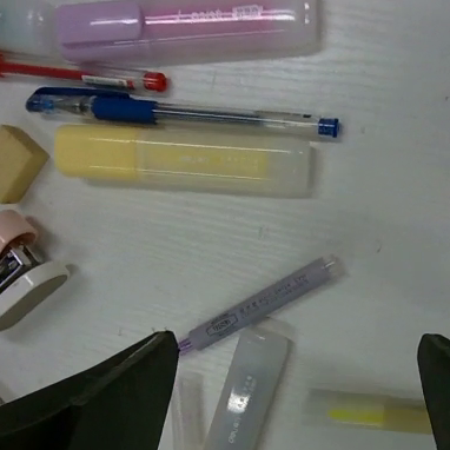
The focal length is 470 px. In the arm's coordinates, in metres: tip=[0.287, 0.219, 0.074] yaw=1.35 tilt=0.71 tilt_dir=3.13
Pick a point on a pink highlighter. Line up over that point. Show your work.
Pink highlighter: at (177, 30)
Going straight down, the gripper lands at: (324, 298)
Gap right in the image ~ -0.059 m
Gap up in the image ~ 0.117 m
Image right, in the arm's axes = (cos(yaw), sin(yaw)) = (cos(1.35), sin(1.35)) = (0.219, 0.976)
Image up, in the arm's axes = (-sin(yaw), cos(yaw)) = (-0.976, 0.219)
Move = gap right * image right + gap up * image up = -0.059 * (0.219, 0.976) + 0.117 * (-0.976, 0.219) = (-0.127, -0.032) m
Goal = tip + move = (0.287, 0.219) + (-0.127, -0.032) = (0.160, 0.187) m
Length of the move = sqrt((-0.127)**2 + (-0.032)**2) = 0.131 m
Lined up before moving (within 0.02 m)? 0.131 >= 0.02, so no
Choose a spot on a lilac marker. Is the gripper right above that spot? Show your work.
Lilac marker: at (321, 271)
Going straight down, the gripper lands at: (324, 298)
Gap right in the image ~ -0.001 m
Gap up in the image ~ 0.013 m
Image right, in the arm's axes = (cos(yaw), sin(yaw)) = (cos(1.35), sin(1.35)) = (0.219, 0.976)
Image up, in the arm's axes = (-sin(yaw), cos(yaw)) = (-0.976, 0.219)
Move = gap right * image right + gap up * image up = -0.001 * (0.219, 0.976) + 0.013 * (-0.976, 0.219) = (-0.013, 0.002) m
Goal = tip + move = (0.287, 0.219) + (-0.013, 0.002) = (0.274, 0.221) m
Length of the move = sqrt((-0.013)**2 + 0.002**2) = 0.013 m
Lined up (within 0.02 m)? 0.013 < 0.02, so yes
